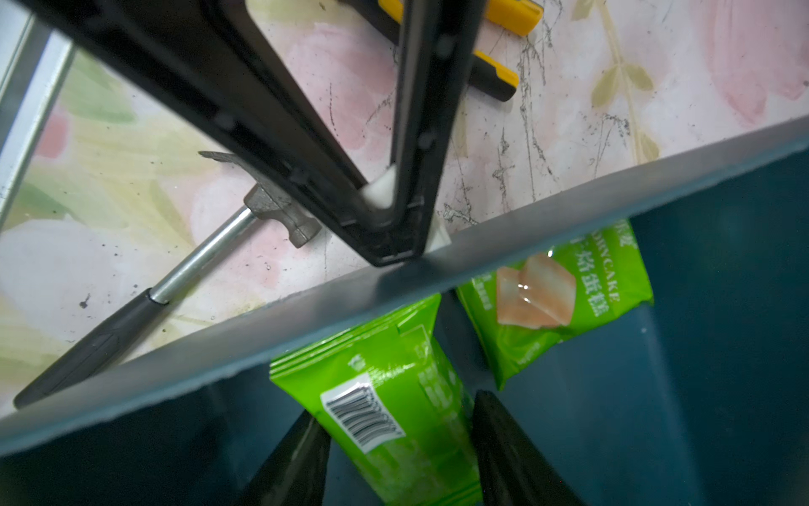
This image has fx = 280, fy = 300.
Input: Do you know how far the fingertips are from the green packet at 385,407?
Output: 22 mm
